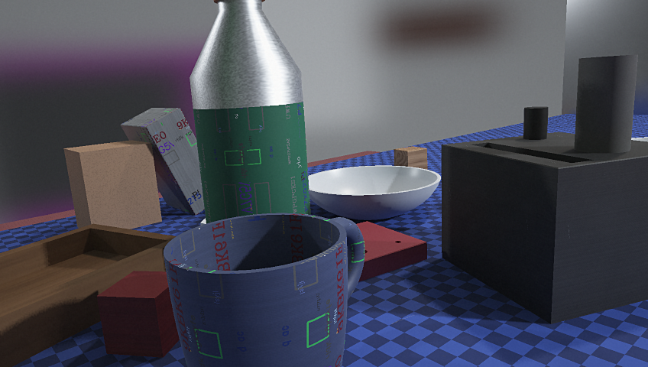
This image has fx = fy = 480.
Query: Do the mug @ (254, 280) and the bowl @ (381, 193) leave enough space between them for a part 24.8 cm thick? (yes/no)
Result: no
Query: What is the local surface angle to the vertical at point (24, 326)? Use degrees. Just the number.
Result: 0
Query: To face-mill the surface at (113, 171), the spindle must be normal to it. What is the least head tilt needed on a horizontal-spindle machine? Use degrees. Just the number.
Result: 0
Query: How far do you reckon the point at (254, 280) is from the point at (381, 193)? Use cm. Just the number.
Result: 23.4
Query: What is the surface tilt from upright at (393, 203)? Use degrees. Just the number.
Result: 35
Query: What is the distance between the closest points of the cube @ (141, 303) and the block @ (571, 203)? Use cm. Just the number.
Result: 16.4
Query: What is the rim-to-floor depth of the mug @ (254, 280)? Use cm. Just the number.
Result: 5.9
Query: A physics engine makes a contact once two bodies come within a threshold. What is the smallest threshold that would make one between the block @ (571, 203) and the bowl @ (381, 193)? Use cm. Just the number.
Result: 6.6
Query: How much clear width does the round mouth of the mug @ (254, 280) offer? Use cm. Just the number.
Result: 6.5
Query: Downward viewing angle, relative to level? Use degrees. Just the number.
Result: 12
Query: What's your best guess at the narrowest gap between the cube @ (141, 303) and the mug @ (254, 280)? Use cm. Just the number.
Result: 2.2
